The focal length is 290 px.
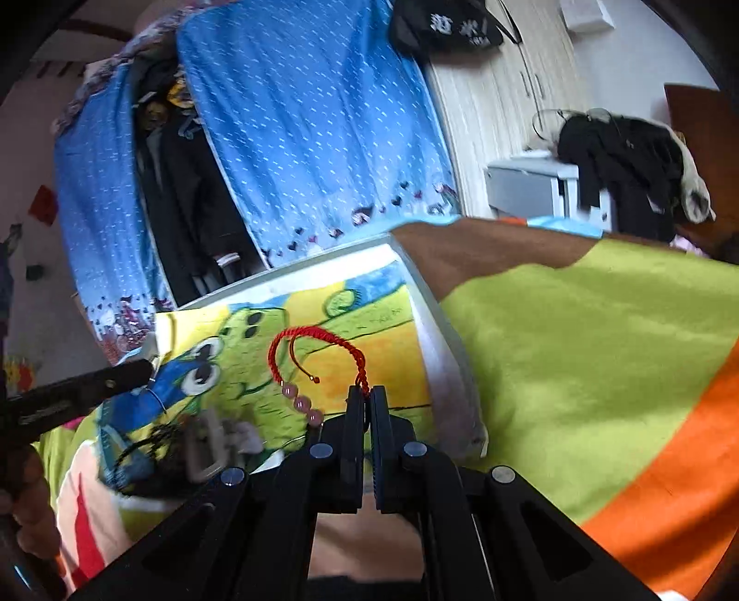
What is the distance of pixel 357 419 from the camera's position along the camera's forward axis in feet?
0.317

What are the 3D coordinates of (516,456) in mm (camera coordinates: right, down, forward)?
(91, 80, 139)

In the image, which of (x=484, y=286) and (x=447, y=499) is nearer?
(x=447, y=499)

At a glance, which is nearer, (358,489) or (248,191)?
(358,489)

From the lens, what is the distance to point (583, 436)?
0.398 feet

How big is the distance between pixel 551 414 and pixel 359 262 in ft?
0.806

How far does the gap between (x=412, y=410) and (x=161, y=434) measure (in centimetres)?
23.0

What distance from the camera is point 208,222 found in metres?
0.827

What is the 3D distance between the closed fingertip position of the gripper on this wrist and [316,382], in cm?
10.4

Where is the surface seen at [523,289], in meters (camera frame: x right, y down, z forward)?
(0.143, -0.030, 0.228)

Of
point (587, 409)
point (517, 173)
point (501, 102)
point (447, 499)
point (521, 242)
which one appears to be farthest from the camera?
point (501, 102)

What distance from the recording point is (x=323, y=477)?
72mm

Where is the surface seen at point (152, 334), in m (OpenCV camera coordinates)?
(-0.293, 0.018, 0.310)

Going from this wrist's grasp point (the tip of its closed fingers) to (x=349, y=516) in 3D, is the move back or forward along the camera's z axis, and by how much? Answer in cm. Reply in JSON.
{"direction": "forward", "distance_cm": 2.4}

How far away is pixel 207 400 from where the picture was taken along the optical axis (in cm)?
24.0

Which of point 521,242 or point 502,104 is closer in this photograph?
point 521,242

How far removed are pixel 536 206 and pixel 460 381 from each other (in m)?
0.576

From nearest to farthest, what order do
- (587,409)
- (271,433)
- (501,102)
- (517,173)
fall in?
(587,409)
(271,433)
(517,173)
(501,102)

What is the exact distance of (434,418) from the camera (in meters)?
0.173

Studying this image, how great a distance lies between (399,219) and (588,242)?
0.915 feet

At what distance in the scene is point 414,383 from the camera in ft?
0.654

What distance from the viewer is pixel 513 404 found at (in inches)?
6.28

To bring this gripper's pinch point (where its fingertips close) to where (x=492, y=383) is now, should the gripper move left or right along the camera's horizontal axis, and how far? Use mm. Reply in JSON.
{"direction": "right", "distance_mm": 85}

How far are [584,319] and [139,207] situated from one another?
3.901 ft

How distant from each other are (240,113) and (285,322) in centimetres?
78.2

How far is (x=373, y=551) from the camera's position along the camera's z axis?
13.3 centimetres

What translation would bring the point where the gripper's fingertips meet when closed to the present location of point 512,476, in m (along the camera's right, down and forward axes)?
(0.039, 0.006, -0.067)
